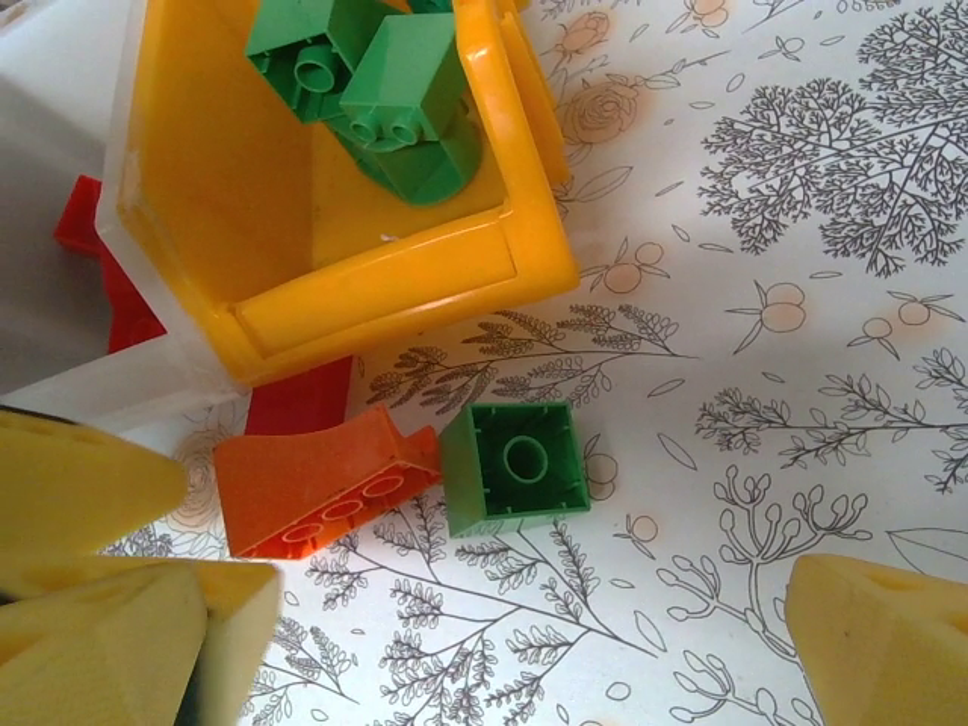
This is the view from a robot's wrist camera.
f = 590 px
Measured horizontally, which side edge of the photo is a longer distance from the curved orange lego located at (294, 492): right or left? right
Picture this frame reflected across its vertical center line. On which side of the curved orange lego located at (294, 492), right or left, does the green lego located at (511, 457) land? left
